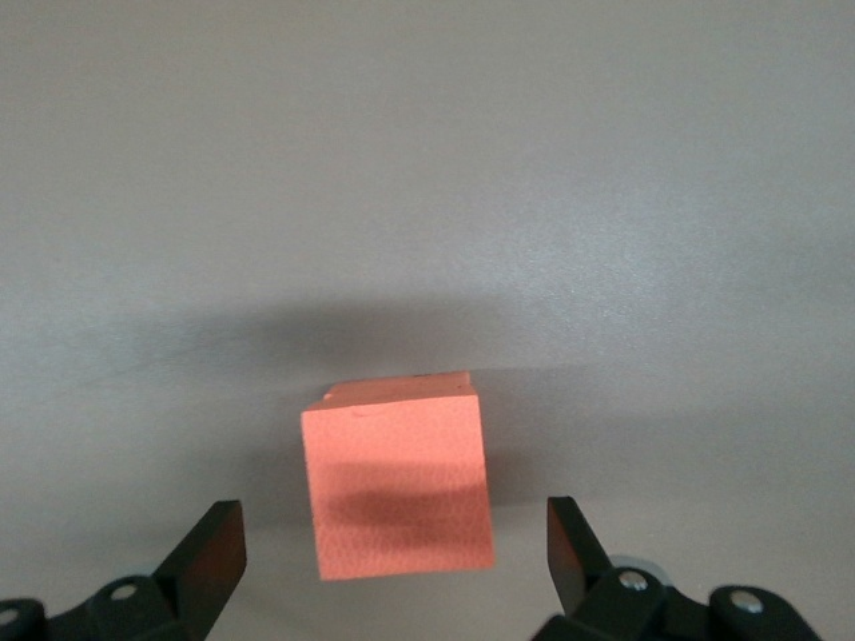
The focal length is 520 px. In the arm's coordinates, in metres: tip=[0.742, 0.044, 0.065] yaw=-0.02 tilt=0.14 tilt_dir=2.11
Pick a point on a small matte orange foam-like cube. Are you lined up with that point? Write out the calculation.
Small matte orange foam-like cube: pixel (393, 444)
Where the gripper would land: (400, 502)
Error right in the image ≈ -0.002 m
Error up in the image ≈ 0.020 m
Image right, in the arm's axes = (cos(yaw), sin(yaw)) = (cos(-0.02), sin(-0.02)) = (1.000, -0.020)
Image up, in the arm's axes = (-sin(yaw), cos(yaw)) = (0.020, 1.000)
Move = error right * image right + error up * image up = -0.002 * (1.000, -0.020) + 0.020 * (0.020, 1.000) = (-0.002, 0.020) m
Target = tip + move = (0.742, 0.044) + (-0.002, 0.020) = (0.740, 0.064) m
Length of the move = sqrt((-0.002)^2 + 0.020^2) = 0.02010 m
Lined up (within 0.02 m)? 0.02010 >= 0.02, so no
